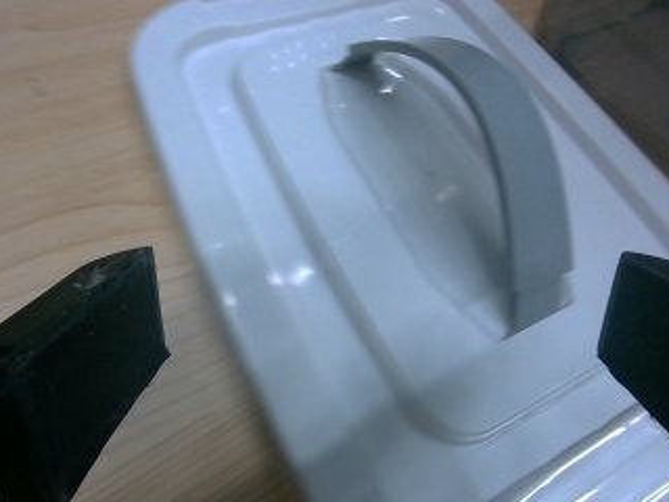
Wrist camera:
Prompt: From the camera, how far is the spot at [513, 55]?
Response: Around 0.216 m.

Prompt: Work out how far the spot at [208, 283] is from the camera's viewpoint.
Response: Around 0.149 m.

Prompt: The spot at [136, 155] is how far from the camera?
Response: Around 0.170 m.

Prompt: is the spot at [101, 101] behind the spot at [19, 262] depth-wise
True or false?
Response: True.

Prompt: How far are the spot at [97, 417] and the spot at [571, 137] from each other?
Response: Around 0.202 m.

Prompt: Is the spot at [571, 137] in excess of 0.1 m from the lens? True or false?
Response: True.

